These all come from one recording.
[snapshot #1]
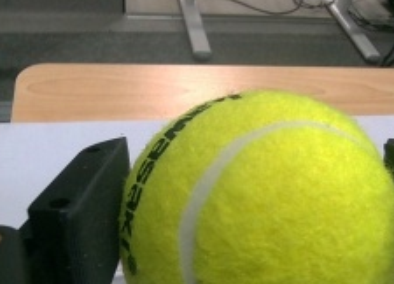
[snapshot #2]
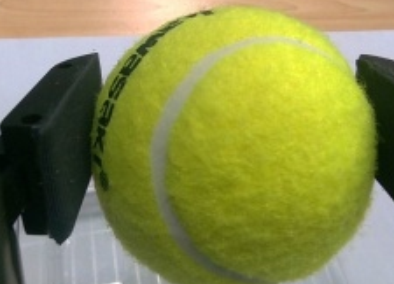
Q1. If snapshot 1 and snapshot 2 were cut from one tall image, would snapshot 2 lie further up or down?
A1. down

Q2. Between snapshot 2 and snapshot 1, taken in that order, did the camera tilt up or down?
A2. up

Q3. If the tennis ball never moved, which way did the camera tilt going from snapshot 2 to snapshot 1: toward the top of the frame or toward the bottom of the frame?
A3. toward the top of the frame

